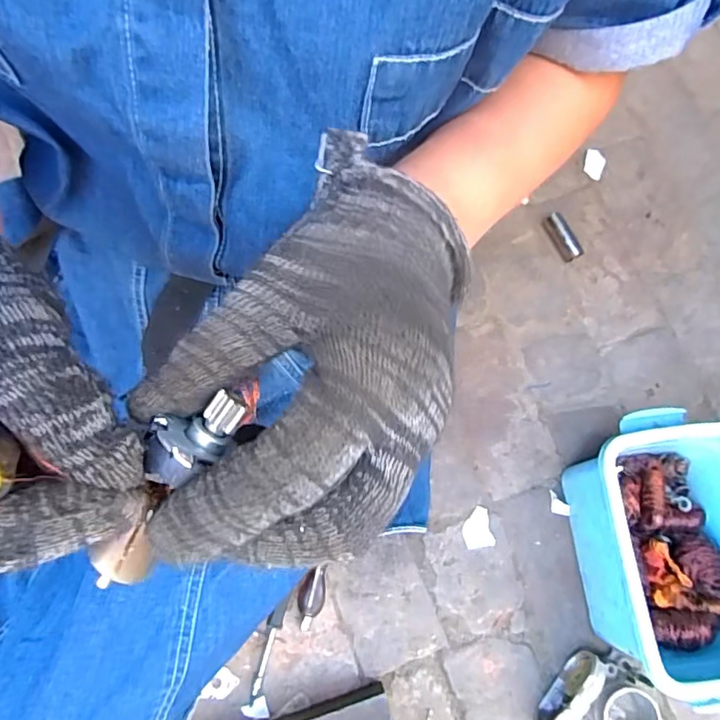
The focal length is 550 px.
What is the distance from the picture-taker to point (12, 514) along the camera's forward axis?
140 millimetres

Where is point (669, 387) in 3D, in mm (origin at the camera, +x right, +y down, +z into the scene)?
(446, 41, 790)

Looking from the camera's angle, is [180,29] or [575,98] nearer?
[180,29]

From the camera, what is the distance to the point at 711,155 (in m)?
0.911

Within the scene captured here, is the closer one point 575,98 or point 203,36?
point 203,36

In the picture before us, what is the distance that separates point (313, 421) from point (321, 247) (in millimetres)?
61

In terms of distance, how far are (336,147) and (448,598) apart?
2.108 ft

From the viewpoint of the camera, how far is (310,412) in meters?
0.151

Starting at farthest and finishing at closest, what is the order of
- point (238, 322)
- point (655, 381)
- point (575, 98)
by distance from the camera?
1. point (655, 381)
2. point (575, 98)
3. point (238, 322)

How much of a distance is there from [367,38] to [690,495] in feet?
2.357

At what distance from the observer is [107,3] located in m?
0.181

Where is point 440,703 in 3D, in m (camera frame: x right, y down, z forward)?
(0.097, 0.415, 0.662)

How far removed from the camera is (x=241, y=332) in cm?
17.3

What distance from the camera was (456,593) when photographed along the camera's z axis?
0.701 metres

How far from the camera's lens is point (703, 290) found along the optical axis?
0.842 m

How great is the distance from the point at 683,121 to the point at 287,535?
107.0 centimetres

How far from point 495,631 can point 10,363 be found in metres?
0.687

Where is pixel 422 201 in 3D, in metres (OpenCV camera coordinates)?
(0.022, -0.055, 0.194)

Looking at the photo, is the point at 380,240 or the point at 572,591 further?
the point at 572,591

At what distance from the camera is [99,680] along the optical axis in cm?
32.3

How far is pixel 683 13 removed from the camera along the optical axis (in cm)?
25.7

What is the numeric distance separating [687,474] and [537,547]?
213 mm

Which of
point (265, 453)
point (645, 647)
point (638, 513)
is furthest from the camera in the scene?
point (638, 513)
